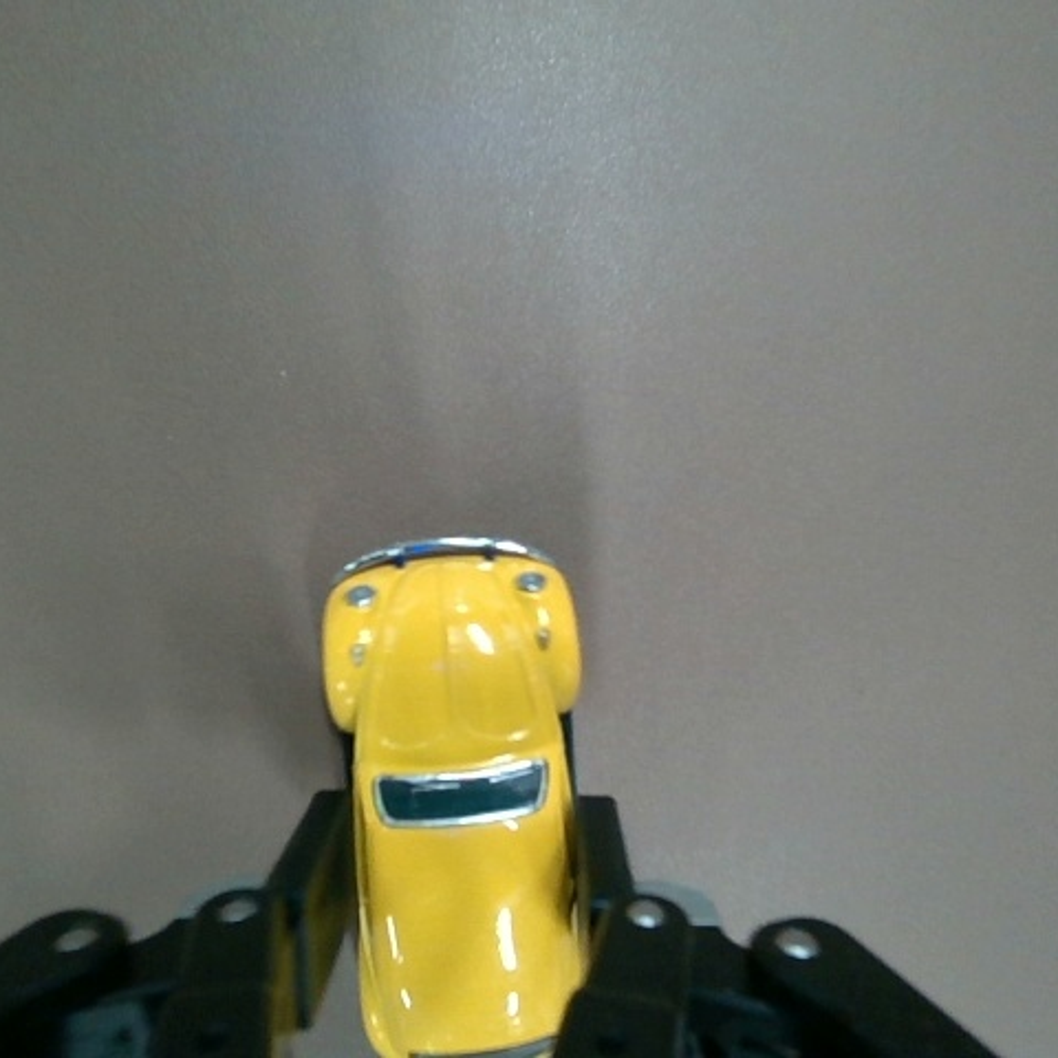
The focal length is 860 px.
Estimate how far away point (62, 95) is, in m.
0.157
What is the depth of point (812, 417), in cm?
17.7
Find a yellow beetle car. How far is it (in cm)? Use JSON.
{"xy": [448, 633], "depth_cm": 14.4}
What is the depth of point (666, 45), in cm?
16.8
